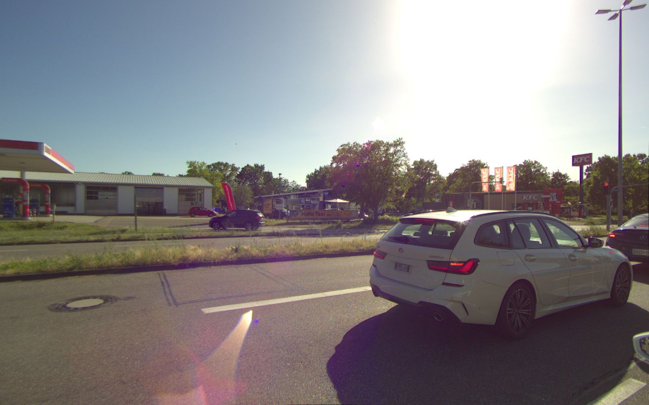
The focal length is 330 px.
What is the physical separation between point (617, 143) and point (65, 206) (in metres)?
60.0

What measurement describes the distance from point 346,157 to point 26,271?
2625cm

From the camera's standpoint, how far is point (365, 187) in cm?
3070

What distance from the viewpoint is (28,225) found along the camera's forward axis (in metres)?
22.9

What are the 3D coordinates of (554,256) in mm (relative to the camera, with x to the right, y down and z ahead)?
(2955, 645, 4317)

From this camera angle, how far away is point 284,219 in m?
33.9

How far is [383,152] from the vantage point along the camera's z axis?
106 ft

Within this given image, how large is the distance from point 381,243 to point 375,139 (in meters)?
29.5

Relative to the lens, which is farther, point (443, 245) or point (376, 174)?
point (376, 174)

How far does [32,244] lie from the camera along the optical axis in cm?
1442

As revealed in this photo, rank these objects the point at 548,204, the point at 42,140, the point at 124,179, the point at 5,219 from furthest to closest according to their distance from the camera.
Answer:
the point at 548,204
the point at 124,179
the point at 42,140
the point at 5,219

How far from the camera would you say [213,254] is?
8.45 meters

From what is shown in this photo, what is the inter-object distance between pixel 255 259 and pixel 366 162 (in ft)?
79.1

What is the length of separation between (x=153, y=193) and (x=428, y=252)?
5525 centimetres

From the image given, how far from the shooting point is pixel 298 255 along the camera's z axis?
30.9 feet

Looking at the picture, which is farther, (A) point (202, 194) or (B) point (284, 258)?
(A) point (202, 194)

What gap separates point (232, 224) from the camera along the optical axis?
70.3ft

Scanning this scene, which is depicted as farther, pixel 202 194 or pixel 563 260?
pixel 202 194

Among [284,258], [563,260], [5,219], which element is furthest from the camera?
[5,219]

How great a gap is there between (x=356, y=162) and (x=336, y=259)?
72.9ft

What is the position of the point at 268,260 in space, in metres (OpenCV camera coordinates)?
(-1.55, 1.42, 8.80)

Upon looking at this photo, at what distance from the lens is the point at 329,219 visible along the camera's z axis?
35.5m

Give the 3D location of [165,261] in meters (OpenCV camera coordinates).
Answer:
(-3.74, 1.27, 7.71)
